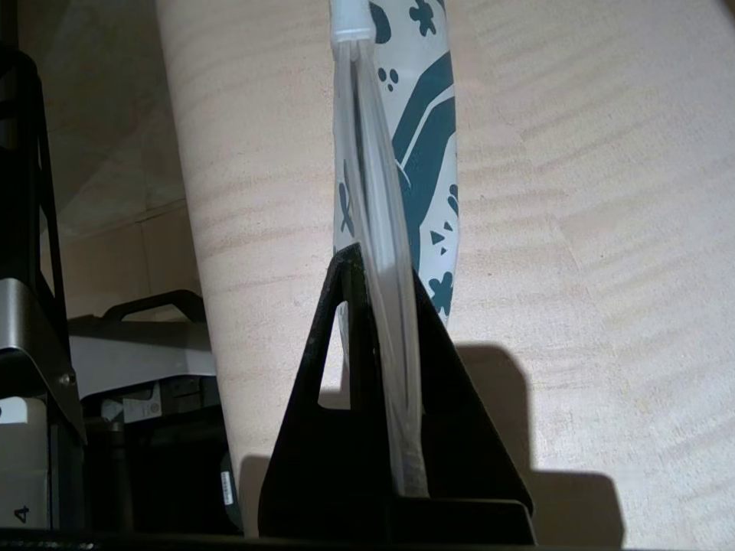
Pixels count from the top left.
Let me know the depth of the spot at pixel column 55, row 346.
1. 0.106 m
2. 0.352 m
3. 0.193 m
2.

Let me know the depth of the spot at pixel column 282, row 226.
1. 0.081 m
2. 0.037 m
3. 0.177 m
3.

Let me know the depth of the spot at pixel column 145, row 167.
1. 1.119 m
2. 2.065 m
1.

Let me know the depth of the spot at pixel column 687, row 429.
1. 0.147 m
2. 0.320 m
1.

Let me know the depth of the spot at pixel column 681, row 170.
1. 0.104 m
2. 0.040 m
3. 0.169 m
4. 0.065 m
3.

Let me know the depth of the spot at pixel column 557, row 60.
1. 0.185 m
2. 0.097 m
1.

